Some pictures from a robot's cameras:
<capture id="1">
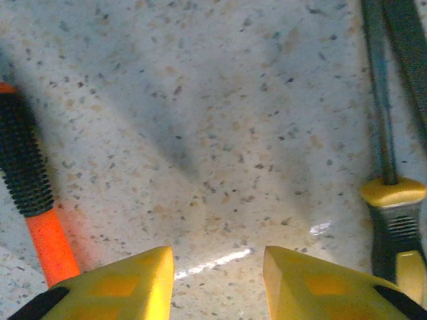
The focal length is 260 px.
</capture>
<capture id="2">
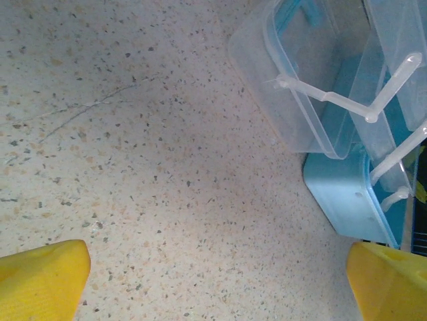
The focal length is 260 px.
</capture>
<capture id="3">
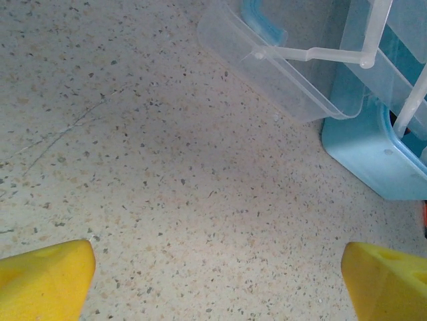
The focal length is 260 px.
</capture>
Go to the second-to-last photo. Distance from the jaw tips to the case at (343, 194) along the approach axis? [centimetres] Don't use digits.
Seventeen centimetres

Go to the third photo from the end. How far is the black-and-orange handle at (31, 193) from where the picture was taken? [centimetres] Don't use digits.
Nine centimetres

